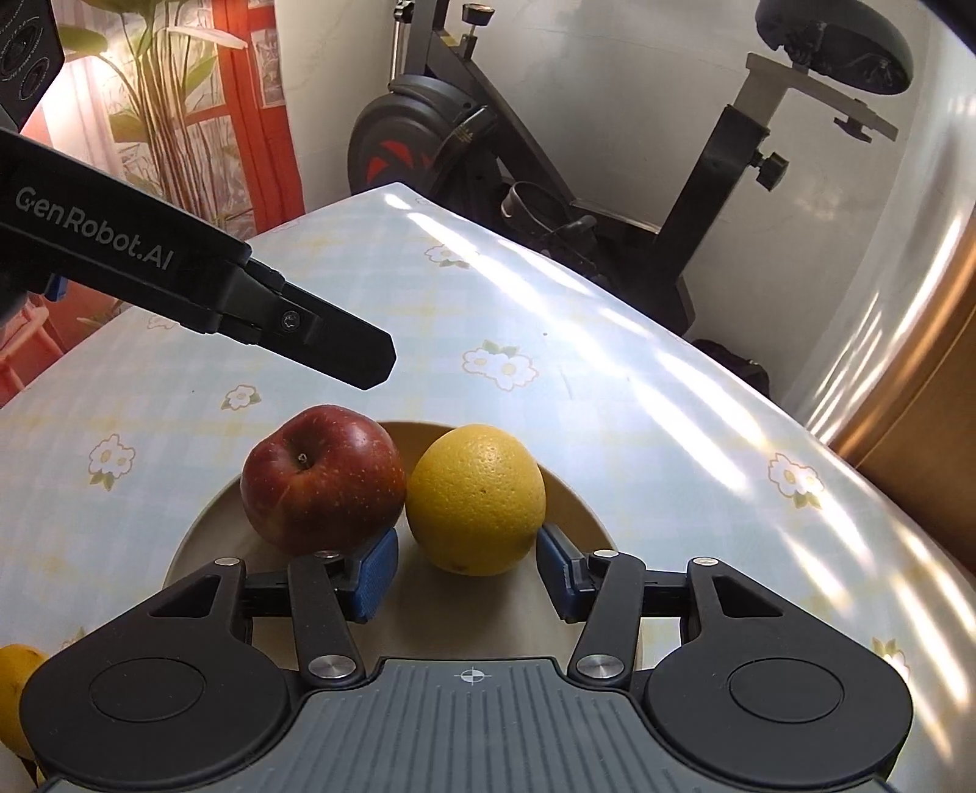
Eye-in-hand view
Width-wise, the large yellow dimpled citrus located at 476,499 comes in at 0.049 m.
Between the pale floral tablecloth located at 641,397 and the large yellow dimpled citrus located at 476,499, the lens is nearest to the large yellow dimpled citrus.
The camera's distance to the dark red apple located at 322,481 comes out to 0.154 m.
